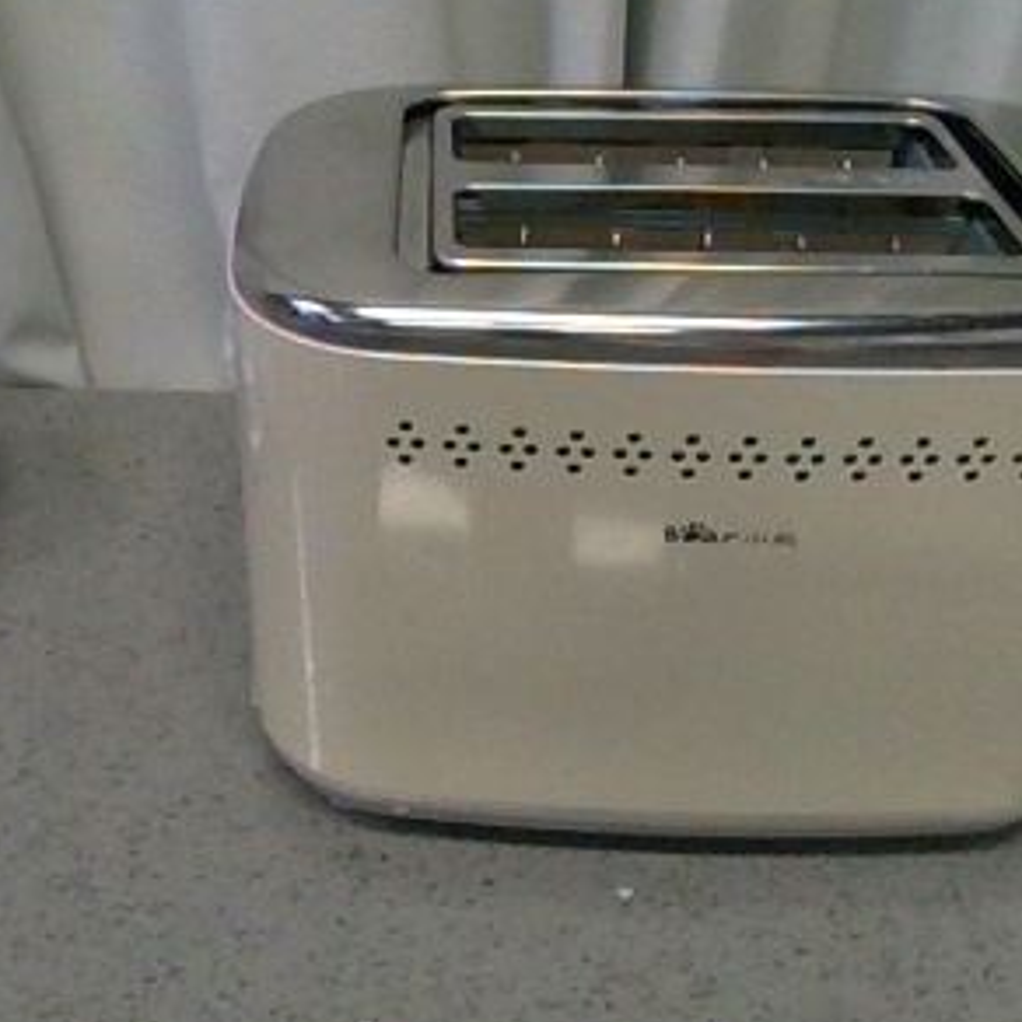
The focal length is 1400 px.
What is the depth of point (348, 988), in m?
0.368
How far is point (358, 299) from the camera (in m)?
0.320
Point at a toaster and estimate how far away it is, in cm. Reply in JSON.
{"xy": [722, 449], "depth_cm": 32.5}
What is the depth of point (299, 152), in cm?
39.0
